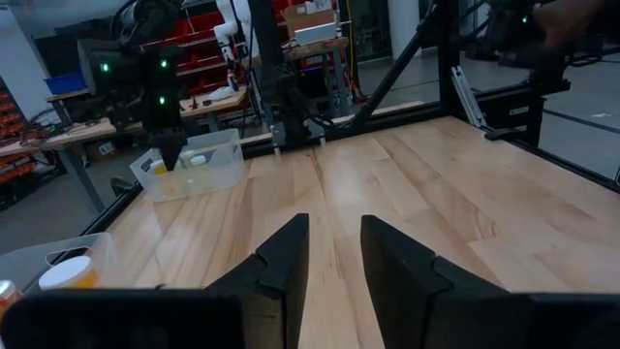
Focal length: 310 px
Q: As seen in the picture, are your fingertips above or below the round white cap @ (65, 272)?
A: above
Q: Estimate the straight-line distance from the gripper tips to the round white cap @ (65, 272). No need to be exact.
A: 33 centimetres
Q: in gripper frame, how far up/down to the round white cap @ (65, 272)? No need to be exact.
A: down 14 centimetres
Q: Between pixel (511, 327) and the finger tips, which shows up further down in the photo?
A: pixel (511, 327)
